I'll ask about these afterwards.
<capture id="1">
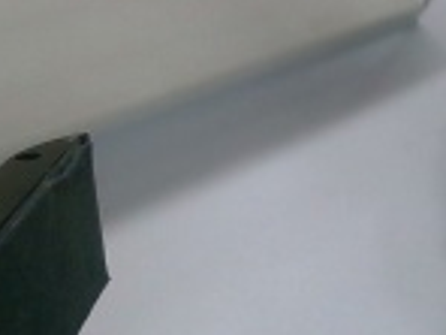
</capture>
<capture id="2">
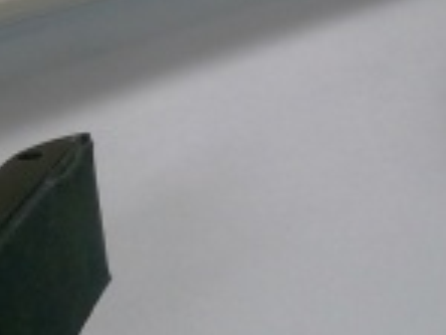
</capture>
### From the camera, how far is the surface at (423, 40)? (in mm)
321 millimetres

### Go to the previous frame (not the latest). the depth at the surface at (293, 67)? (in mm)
377 millimetres

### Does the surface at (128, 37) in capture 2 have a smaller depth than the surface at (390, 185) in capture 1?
yes

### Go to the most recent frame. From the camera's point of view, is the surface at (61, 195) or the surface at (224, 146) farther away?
the surface at (224, 146)

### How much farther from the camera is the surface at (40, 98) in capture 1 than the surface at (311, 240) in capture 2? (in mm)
53 millimetres

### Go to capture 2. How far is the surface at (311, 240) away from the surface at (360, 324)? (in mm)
36 millimetres

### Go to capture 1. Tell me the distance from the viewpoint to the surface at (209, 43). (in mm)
348 millimetres

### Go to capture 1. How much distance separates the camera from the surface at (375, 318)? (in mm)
288 millimetres

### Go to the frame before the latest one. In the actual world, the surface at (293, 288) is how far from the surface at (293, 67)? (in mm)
143 millimetres

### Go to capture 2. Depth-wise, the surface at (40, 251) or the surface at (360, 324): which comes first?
the surface at (40, 251)

